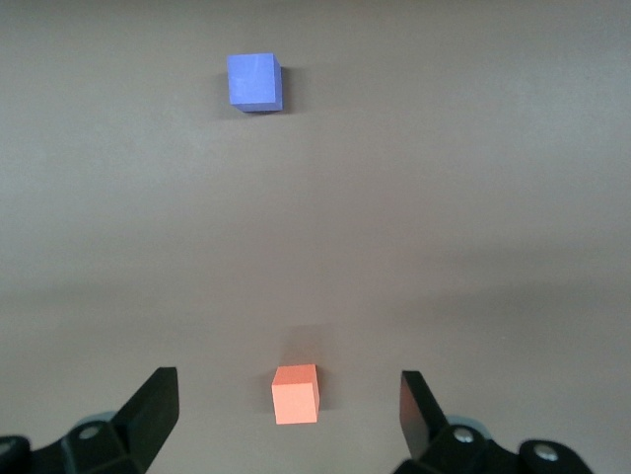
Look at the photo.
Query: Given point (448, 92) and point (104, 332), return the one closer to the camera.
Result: point (448, 92)
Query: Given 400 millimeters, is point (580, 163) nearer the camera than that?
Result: no
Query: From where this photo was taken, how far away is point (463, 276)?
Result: 571 millimeters
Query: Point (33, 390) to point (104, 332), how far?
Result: 172 millimeters
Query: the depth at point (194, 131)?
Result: 555 millimeters
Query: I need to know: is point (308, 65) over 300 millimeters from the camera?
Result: yes
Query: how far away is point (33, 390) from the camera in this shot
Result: 641 millimeters
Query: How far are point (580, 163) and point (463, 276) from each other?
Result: 227 millimeters
